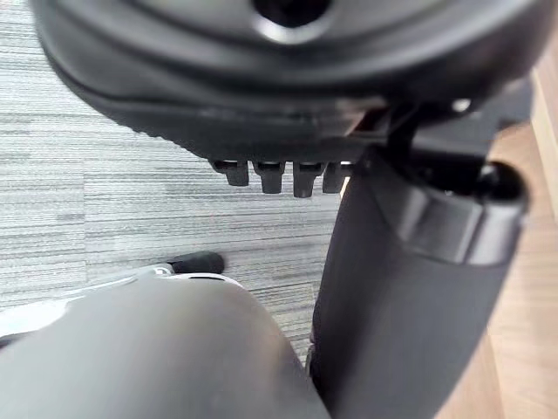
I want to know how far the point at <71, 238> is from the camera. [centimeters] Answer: 51.9
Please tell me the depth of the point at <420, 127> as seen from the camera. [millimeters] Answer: 49
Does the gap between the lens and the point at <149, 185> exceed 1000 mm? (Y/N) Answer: N
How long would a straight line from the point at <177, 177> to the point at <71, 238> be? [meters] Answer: 0.240
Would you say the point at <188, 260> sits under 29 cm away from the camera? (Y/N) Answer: N
